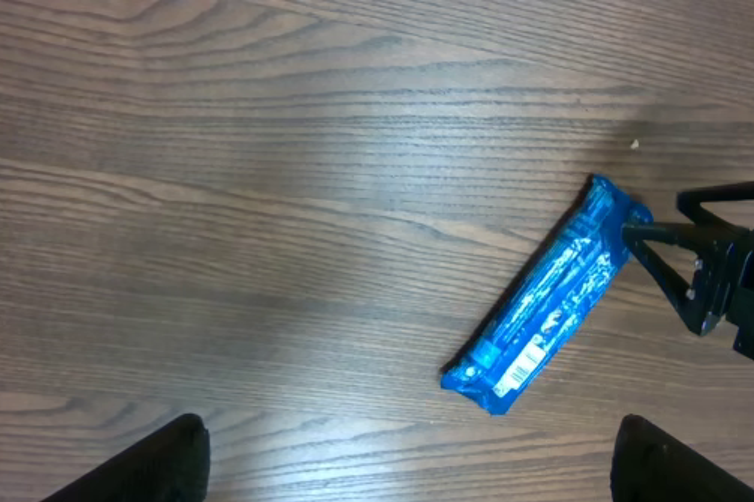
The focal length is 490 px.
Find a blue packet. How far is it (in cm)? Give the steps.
Pixel: (537, 321)
Opposite edges: (473, 401), (628, 196)
Span in the image = sqrt((628 - 473)**2 + (401 - 196)**2) = 257 px
Actual span ~ 19.4 cm
Distance = focal length * actual span / span in the image = 490 * 19.4 / 257 = 37.0 cm
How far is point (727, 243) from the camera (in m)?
0.249
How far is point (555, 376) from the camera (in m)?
0.401
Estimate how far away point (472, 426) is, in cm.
39.8
